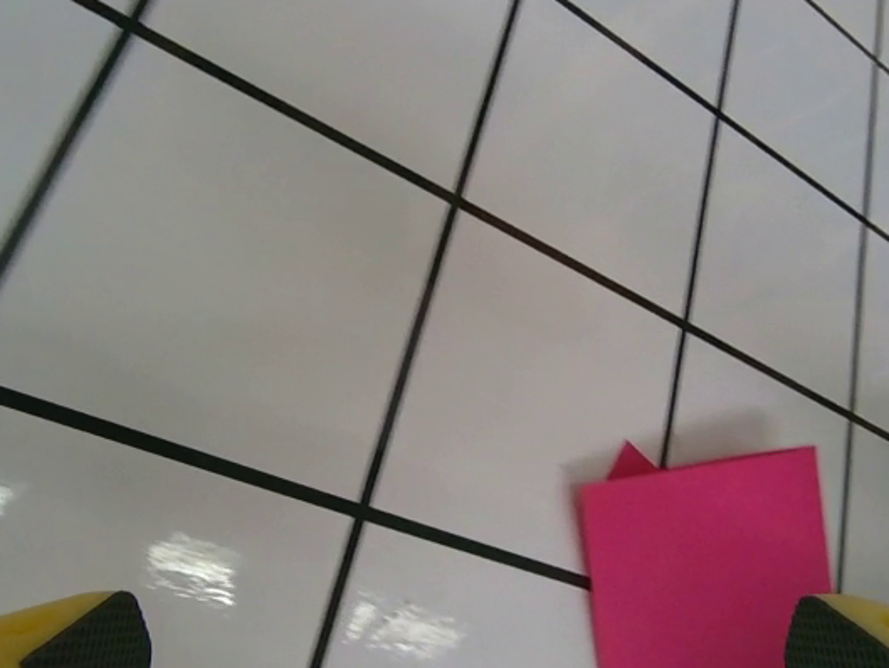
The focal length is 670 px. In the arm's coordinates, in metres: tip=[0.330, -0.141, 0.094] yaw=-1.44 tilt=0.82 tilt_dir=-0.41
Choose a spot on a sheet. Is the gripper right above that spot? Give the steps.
Sheet: pixel (704, 623)
Spot straight below the gripper: (300, 582)
Error right in the image: about 0.135 m
Error up in the image: about -0.019 m
Image right, in the arm's axes = (cos(yaw), sin(yaw)) = (cos(-1.44), sin(-1.44)) = (0.130, -0.991)
Image up, in the arm's axes = (-sin(yaw), cos(yaw)) = (0.991, 0.130)
Move = error right * image right + error up * image up = 0.135 * (0.130, -0.991) + (-0.019) * (0.991, 0.130) = (-0.001, -0.136) m
Goal = tip + move = (0.330, -0.141) + (-0.001, -0.136) = (0.329, -0.277) m
Length of the move = sqrt((-0.001)^2 + (-0.136)^2) = 0.136 m
Lined up (within 0.02 m)? 0.136 >= 0.02, so no
